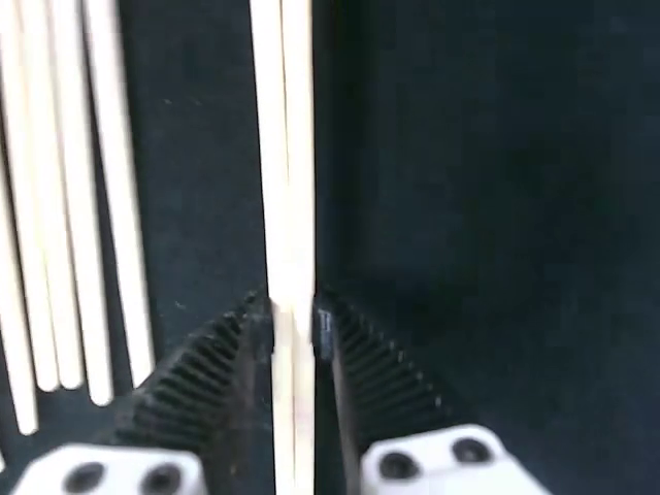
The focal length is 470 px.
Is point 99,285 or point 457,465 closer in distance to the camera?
point 457,465

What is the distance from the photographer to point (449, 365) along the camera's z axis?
0.532ft

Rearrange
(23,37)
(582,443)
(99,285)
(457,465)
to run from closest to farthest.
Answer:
(457,465) < (23,37) < (99,285) < (582,443)

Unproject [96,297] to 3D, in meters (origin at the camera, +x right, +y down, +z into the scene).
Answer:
(-0.068, 0.017, 0.140)

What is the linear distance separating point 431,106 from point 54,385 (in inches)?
5.62

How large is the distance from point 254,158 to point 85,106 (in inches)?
1.80

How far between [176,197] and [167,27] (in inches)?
1.77

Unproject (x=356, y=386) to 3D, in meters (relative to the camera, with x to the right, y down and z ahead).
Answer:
(0.007, 0.030, 0.096)

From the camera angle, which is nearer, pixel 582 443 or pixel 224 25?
pixel 224 25

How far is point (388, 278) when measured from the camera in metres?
0.150

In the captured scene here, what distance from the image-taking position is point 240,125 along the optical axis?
0.430 ft

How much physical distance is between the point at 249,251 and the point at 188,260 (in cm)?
1.8

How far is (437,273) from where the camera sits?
0.495 feet

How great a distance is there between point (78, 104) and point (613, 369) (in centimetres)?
19.3

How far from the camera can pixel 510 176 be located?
0.470 feet

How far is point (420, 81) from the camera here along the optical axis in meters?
0.132

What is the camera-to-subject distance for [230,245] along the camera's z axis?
14.1 centimetres

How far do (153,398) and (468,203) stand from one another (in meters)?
0.103

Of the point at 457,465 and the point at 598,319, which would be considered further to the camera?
the point at 598,319

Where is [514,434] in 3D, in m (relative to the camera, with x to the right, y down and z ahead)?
(0.070, 0.072, 0.174)

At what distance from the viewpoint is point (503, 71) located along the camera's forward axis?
133 millimetres

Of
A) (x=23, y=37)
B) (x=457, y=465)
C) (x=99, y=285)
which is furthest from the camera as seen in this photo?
(x=99, y=285)

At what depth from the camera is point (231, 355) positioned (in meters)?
0.102
